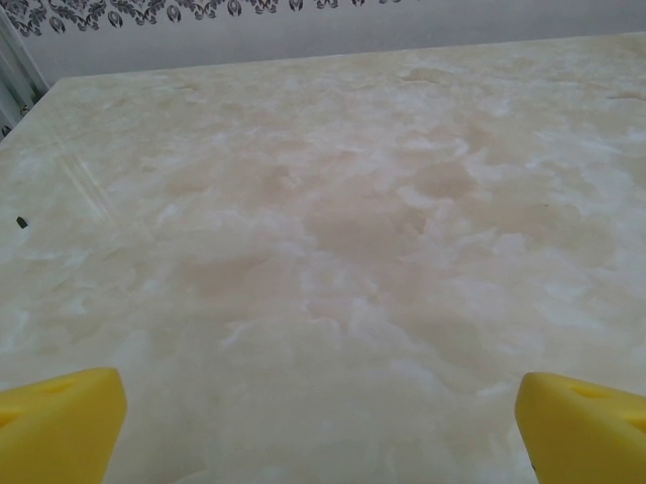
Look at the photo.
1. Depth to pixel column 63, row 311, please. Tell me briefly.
In this image, the depth of pixel column 63, row 311 is roughly 0.212 metres.
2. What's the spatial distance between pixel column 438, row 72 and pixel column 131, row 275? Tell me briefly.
As the crow flies, pixel column 438, row 72 to pixel column 131, row 275 is 0.300 metres.
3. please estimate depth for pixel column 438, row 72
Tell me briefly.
Along the camera's viewing axis, pixel column 438, row 72 is 0.349 metres out.
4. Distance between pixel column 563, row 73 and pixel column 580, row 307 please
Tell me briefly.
The Euclidean distance from pixel column 563, row 73 to pixel column 580, row 307 measures 0.240 metres.
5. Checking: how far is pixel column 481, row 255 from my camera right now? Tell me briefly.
The depth of pixel column 481, row 255 is 0.212 metres.
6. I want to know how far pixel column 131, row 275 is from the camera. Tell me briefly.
In camera coordinates, pixel column 131, row 275 has a depth of 0.224 metres.
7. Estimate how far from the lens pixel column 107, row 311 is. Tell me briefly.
The distance between the lens and pixel column 107, row 311 is 0.210 metres.
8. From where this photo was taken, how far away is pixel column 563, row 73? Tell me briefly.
The estimated depth of pixel column 563, row 73 from the camera is 0.330 metres.
